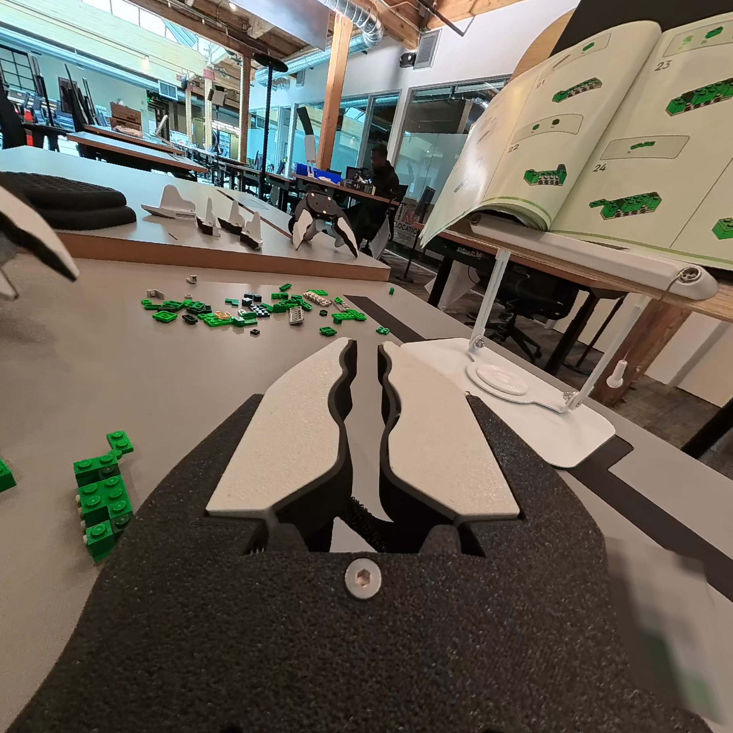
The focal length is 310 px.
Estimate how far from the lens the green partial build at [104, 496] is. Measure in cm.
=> I'd estimate 14.1 cm.
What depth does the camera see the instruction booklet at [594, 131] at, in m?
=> About 0.259 m from the camera.
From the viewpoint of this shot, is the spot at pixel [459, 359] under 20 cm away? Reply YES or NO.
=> NO.
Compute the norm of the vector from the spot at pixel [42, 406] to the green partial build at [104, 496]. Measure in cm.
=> Approximately 10.6 cm.
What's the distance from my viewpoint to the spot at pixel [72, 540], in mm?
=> That's 138 mm.
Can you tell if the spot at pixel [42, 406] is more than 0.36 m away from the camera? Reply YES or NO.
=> NO.
